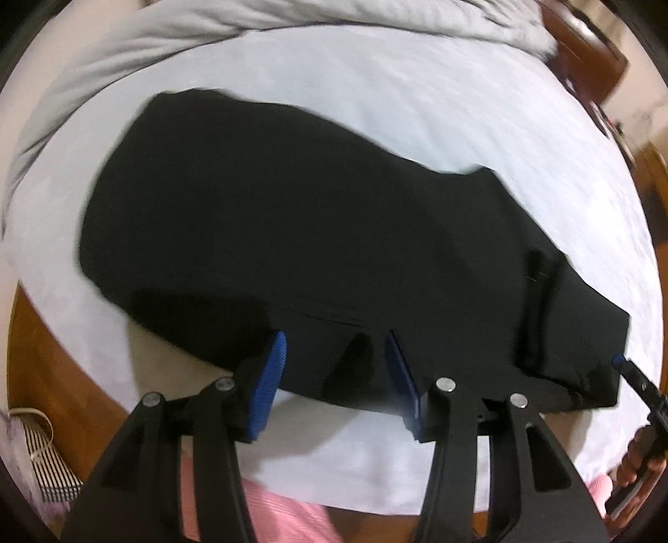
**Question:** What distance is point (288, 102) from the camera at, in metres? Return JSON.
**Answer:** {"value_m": 0.203}

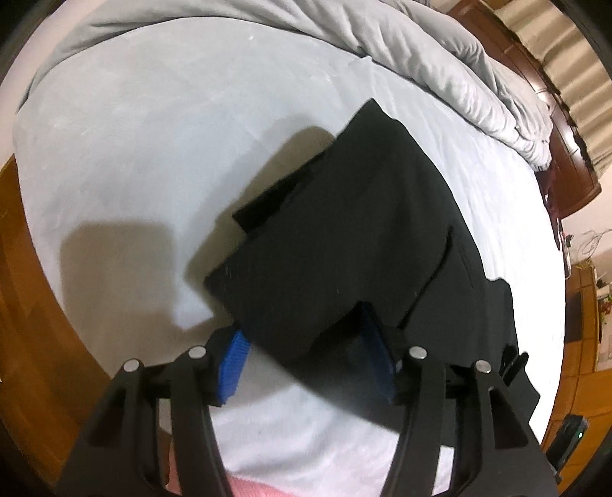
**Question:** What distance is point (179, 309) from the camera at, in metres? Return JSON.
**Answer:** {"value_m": 0.111}

